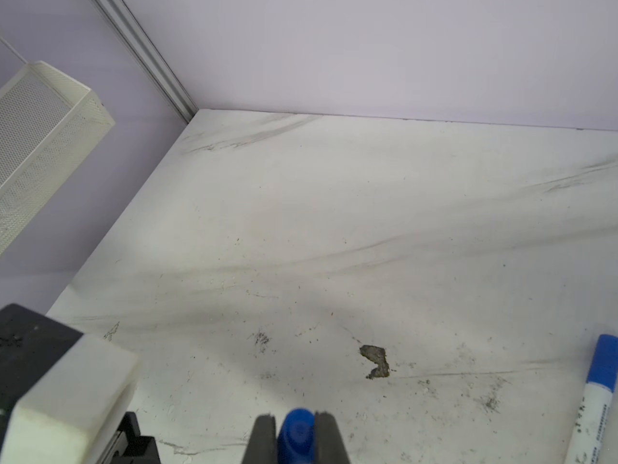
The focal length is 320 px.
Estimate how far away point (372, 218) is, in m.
0.36
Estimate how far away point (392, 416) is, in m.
0.26
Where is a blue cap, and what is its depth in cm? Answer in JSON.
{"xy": [610, 347], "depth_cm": 21.8}
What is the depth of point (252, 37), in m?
0.45
